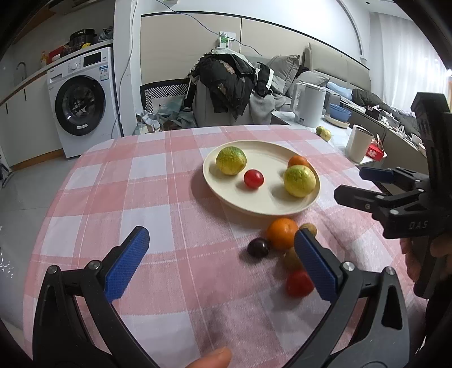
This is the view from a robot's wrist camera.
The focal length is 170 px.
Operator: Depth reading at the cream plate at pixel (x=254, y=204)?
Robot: 25.6 cm
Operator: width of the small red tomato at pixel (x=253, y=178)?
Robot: 3.2 cm
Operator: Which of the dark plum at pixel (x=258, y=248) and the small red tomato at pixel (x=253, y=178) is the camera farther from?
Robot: the small red tomato
